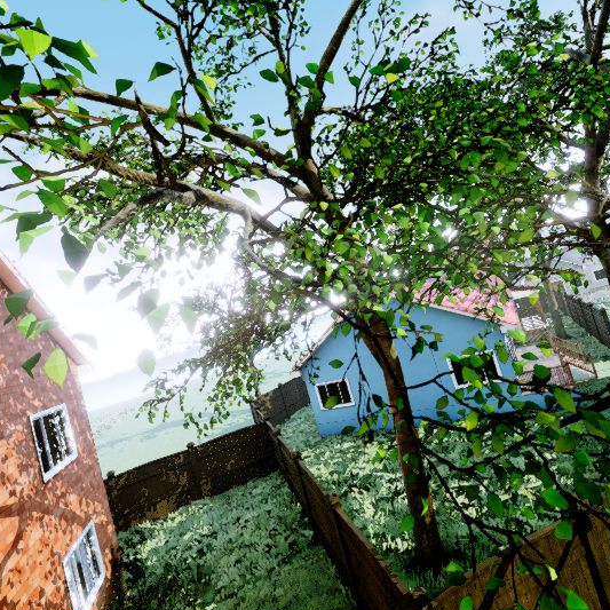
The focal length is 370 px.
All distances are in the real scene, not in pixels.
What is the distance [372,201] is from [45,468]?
9528 mm

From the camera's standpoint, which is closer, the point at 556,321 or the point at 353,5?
the point at 353,5

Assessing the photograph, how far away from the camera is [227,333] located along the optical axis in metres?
9.56

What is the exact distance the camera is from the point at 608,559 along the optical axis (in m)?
5.34

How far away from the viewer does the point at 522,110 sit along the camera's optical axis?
13.5 feet

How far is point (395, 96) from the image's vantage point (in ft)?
7.72

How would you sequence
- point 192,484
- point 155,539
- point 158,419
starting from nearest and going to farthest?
point 155,539 → point 192,484 → point 158,419

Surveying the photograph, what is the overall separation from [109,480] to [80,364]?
6.48m

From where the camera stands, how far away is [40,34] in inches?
36.2

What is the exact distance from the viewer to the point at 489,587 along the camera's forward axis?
93.2 inches

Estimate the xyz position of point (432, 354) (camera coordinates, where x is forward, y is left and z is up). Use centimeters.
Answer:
(1651, -582, -221)

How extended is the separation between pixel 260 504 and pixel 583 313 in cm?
2414

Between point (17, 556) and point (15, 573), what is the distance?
252 mm

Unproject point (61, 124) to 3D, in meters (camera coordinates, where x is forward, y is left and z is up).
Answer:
(3.08, 2.02, 1.51)

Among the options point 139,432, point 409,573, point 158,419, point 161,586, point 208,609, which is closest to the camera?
point 409,573

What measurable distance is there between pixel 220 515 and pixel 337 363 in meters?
13.6

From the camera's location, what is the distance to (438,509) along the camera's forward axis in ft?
33.1

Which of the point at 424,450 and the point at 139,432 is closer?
the point at 424,450

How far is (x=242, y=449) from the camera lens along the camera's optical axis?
658 inches

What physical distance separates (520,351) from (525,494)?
13.9 meters

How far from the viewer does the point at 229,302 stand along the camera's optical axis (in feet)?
108

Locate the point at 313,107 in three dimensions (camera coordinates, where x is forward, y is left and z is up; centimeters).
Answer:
(271, -7, 149)

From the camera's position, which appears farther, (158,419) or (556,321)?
(158,419)
